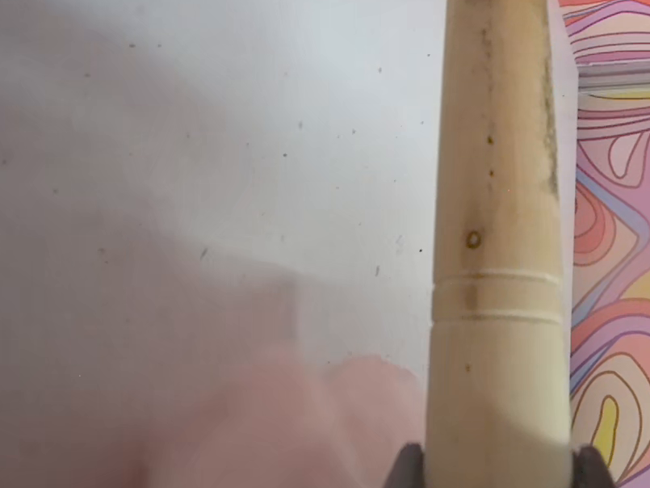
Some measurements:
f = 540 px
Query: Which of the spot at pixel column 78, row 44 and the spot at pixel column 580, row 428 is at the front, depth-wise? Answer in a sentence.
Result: Checking the spot at pixel column 78, row 44 against the spot at pixel column 580, row 428, the one with less depth is the spot at pixel column 78, row 44.
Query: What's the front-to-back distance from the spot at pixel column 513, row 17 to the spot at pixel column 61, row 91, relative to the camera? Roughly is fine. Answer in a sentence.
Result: The depth of the spot at pixel column 61, row 91 minus the depth of the spot at pixel column 513, row 17 comes out to 5 centimetres.
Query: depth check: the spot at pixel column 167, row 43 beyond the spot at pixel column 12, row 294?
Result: Yes.
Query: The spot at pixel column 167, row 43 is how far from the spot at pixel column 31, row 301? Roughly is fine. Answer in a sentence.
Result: Going straight from the spot at pixel column 31, row 301 to the spot at pixel column 167, row 43 covers 7 centimetres.
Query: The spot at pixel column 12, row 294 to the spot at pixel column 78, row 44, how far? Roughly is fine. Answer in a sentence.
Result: The Euclidean distance from the spot at pixel column 12, row 294 to the spot at pixel column 78, row 44 measures 5 centimetres.
